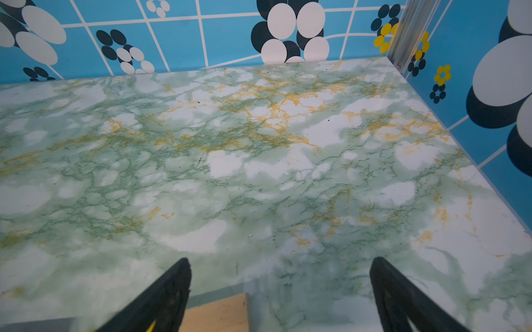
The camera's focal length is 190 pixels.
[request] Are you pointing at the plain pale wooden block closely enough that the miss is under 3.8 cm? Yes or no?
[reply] no
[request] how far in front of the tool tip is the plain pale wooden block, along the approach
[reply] ~1.5 cm
